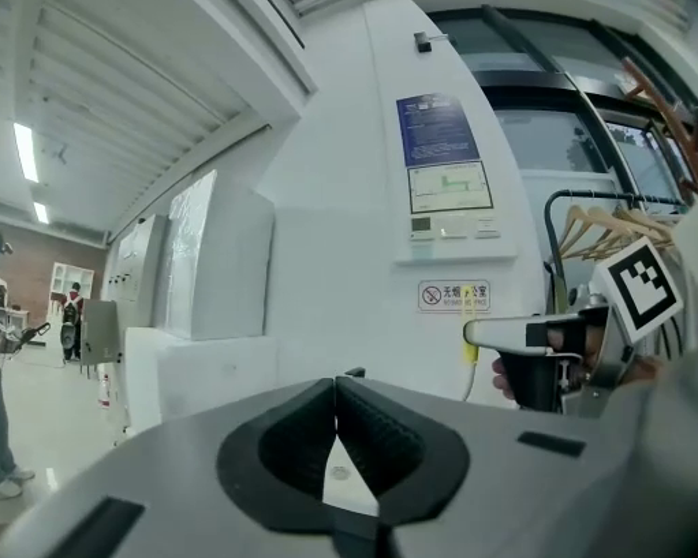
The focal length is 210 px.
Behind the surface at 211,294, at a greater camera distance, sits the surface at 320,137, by 378mm.
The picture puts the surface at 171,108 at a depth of 1048mm.
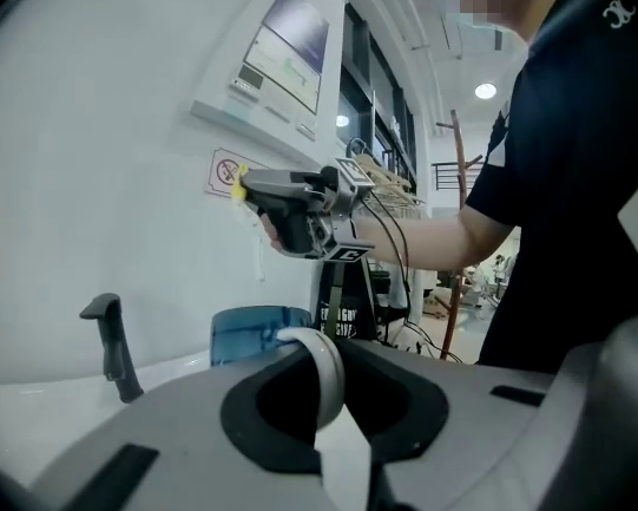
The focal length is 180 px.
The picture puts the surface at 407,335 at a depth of 1178mm.
